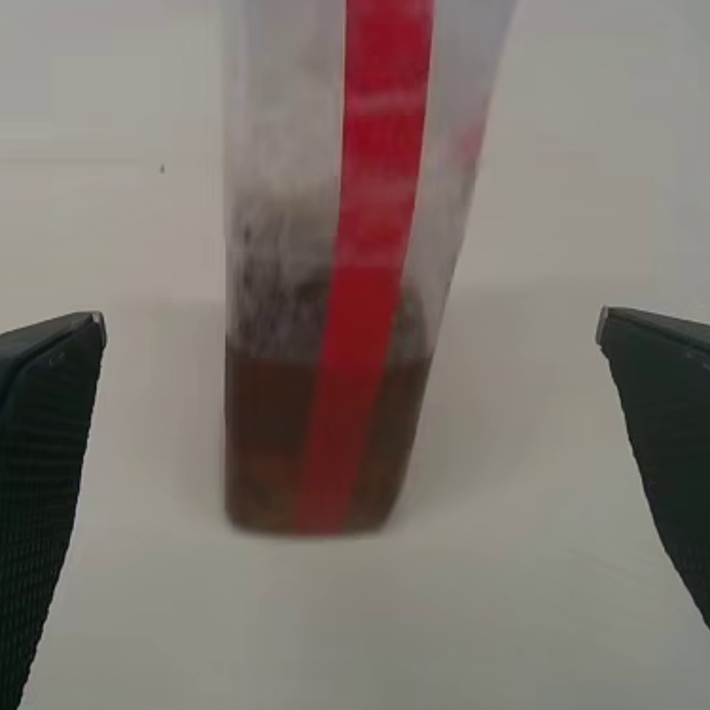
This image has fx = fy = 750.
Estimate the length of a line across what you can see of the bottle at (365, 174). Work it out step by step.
Actual size ≈ 4.5 cm
Edges: (226, 174), (476, 174)
Size in pixels = 476 − 226 = 250 px
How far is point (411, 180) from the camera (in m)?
0.13
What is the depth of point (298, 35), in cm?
11.7
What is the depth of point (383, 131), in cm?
12.6
